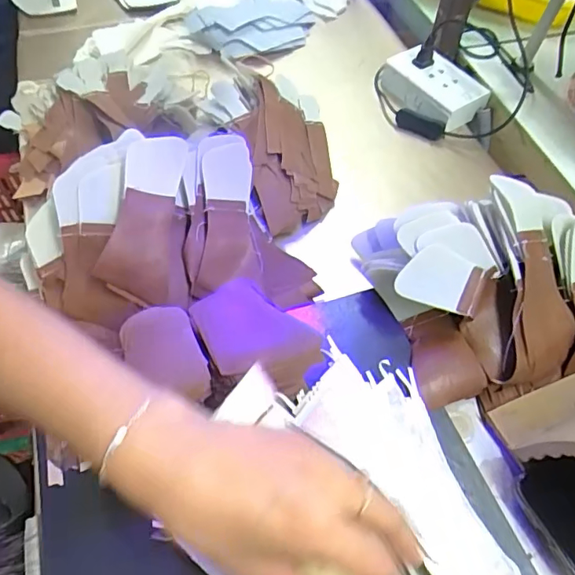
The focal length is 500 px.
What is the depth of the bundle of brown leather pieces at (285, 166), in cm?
55.6
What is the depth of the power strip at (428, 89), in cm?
64.7
